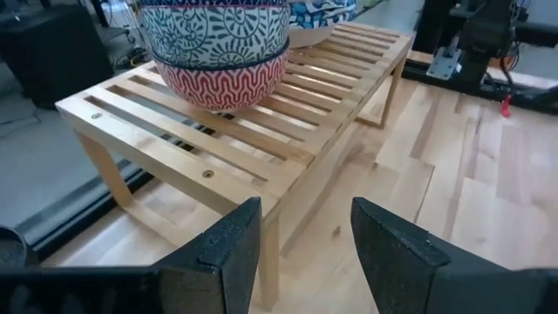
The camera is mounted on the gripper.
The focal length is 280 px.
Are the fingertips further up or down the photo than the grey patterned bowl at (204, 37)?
Down

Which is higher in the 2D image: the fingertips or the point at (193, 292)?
The fingertips

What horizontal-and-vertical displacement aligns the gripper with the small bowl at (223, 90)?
2.2 inches to the left, then 1.2 inches up

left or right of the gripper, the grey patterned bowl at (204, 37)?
Left

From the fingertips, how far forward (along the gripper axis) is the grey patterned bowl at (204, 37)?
About 4.4 inches

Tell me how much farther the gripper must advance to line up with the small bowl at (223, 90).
About 5.2 inches

